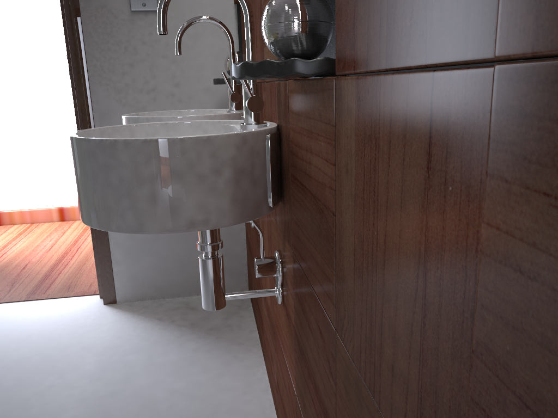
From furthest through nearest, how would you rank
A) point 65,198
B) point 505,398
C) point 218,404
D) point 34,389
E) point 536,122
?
point 65,198
point 34,389
point 218,404
point 505,398
point 536,122

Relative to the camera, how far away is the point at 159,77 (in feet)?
6.57

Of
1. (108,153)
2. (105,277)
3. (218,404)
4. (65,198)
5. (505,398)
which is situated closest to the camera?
(505,398)

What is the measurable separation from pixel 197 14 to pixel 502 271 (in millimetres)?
1960

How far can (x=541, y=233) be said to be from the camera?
0.70ft

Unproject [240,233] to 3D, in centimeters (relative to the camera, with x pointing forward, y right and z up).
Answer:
(222, -18, -11)

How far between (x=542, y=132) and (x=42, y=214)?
385 centimetres

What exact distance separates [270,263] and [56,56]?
9.81 ft

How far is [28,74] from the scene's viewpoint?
3361 millimetres

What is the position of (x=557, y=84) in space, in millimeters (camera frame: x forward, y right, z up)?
(198, 114, 51)

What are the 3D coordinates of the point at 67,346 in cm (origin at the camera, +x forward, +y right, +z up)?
(185, -81, -53)

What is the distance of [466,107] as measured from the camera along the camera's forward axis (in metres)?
0.28

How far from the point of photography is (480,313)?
27 centimetres

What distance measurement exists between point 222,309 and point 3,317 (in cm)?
95

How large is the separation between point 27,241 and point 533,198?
11.2ft

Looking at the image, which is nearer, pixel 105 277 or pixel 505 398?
pixel 505 398

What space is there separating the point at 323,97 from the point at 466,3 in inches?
13.4

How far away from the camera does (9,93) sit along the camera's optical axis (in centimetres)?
337

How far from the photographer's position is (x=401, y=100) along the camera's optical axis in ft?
1.20

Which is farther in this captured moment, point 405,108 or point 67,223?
point 67,223

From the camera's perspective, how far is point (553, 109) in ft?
0.66

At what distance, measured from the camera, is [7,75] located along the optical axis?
3.34 meters

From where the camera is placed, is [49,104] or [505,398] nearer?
[505,398]
